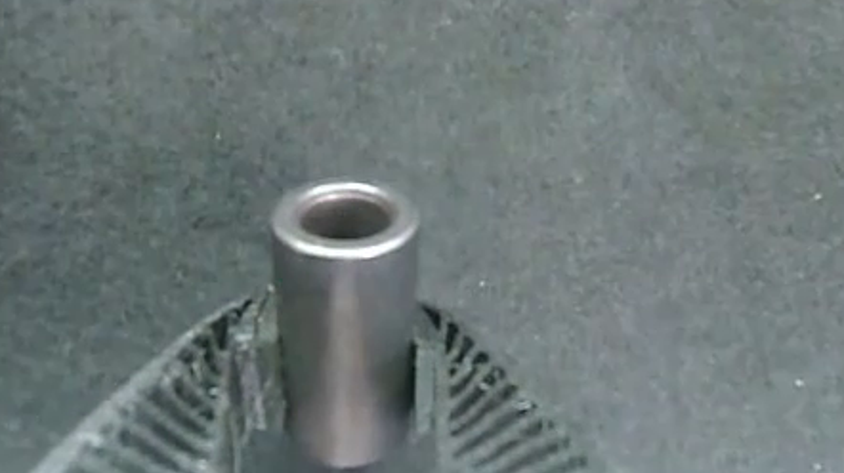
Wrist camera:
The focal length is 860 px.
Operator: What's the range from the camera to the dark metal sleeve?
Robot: 107 mm
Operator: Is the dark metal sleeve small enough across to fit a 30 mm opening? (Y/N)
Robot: Y
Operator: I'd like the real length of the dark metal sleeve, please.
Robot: 39 mm
